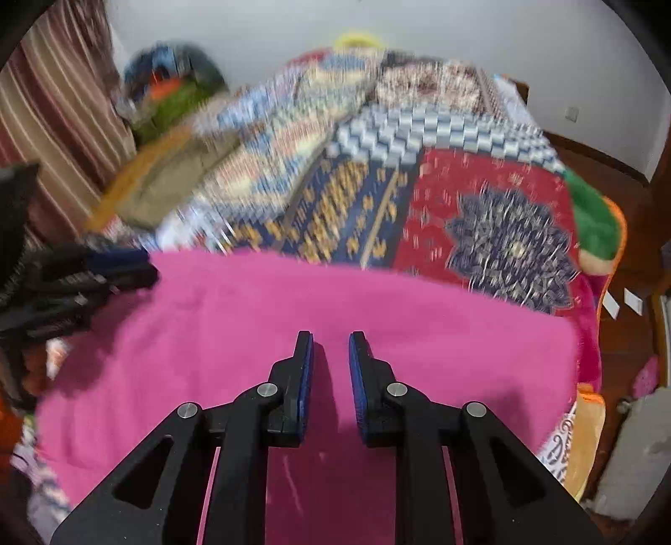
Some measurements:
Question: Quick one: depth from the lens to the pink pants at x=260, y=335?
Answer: Depth: 5.5 inches.

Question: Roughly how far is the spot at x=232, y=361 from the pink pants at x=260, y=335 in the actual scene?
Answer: ~0.9 inches

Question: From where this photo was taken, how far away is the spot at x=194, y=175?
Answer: The depth is 13.8 inches.

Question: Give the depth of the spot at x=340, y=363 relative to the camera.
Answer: It's about 4.8 inches away.

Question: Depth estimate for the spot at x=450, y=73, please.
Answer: Estimated at 12.7 inches.

